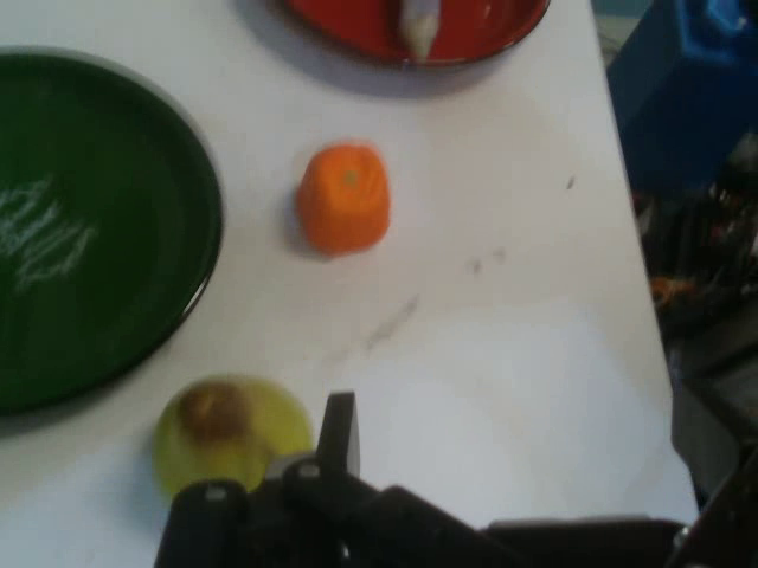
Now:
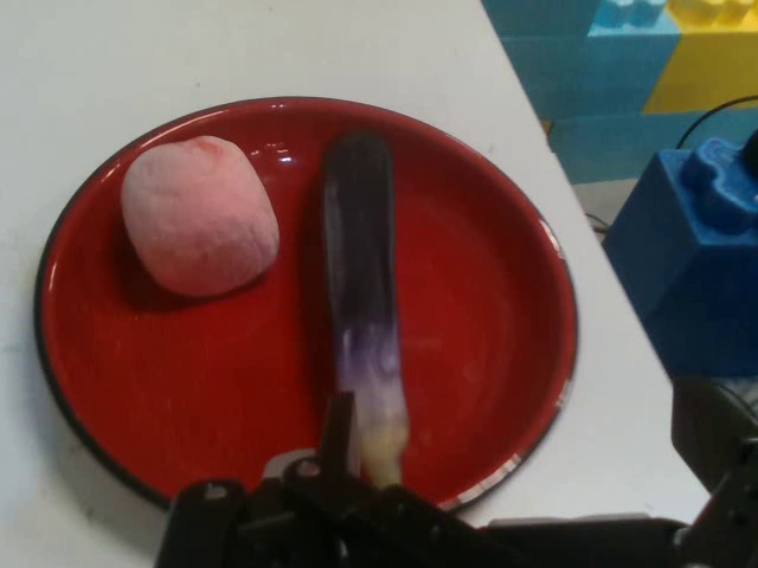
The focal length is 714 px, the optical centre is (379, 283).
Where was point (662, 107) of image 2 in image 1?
out of view
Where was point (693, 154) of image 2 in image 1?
out of view
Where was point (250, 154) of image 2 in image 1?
out of view
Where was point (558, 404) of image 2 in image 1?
[525, 35]
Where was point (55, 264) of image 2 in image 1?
out of view
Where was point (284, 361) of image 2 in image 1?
out of view
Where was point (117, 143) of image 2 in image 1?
out of view
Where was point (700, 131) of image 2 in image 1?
out of view
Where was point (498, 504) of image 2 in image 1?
[478, 89]
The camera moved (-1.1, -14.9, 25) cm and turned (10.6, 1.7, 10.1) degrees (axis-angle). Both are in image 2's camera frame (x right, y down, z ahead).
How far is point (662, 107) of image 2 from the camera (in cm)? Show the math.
Same point in image 1: out of view, so can't triangulate
Depth by eye ≈ 114.8 cm
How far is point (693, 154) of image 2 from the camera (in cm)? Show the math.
Same point in image 1: out of view, so can't triangulate
Depth by eye ≈ 82.4 cm
